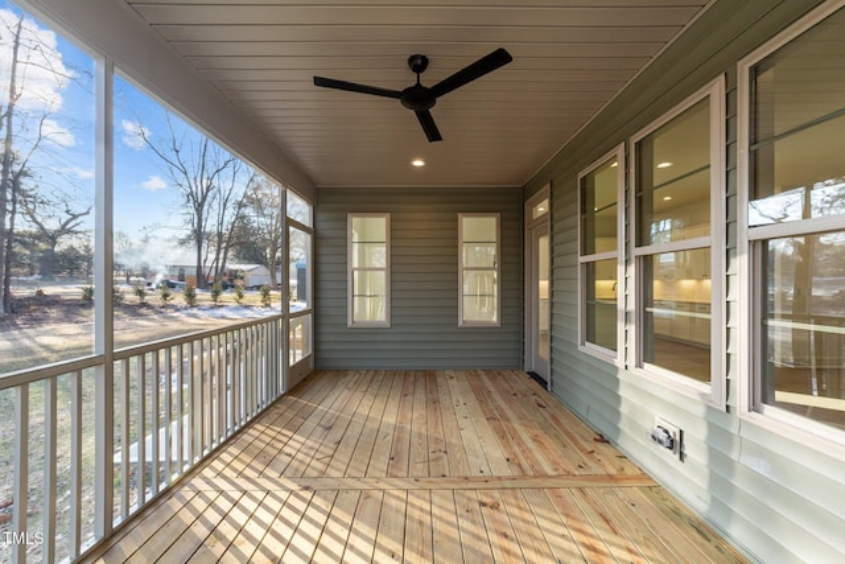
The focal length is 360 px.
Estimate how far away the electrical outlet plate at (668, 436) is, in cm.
204.7
